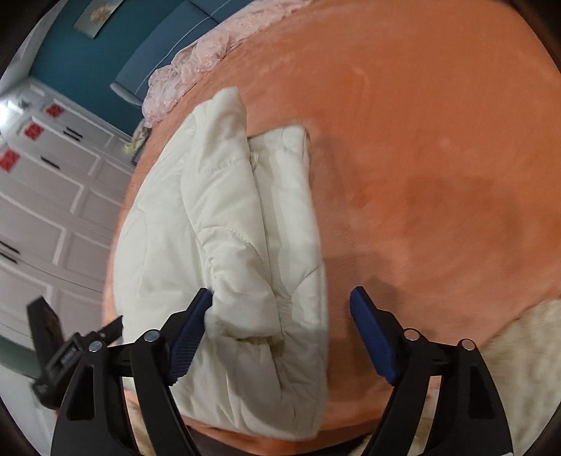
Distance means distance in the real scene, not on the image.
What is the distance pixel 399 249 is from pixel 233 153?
128 mm

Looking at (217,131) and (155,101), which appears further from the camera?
(155,101)

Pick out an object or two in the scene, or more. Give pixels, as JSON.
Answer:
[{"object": "white panelled wardrobe", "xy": [53, 196]}]

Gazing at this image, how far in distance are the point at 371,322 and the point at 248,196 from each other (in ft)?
0.324

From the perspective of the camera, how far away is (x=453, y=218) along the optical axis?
103 millimetres

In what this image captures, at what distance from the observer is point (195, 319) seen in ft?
0.294

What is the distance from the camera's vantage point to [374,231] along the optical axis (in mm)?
133

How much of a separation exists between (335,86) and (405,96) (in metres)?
0.096

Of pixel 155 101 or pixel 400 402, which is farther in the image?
pixel 155 101

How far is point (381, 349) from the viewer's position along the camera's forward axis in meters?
0.068

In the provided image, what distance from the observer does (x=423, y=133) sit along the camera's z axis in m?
0.130

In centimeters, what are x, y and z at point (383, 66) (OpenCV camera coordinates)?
(12.2, -20.4, 18.0)

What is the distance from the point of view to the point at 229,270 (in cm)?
11.0

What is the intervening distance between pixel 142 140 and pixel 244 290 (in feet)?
6.600

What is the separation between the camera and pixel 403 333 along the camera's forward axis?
0.218 ft

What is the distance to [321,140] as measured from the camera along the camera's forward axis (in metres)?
0.191

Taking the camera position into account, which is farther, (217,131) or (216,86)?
(216,86)

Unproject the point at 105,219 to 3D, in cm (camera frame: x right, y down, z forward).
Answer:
(-127.4, -12.2, 119.2)
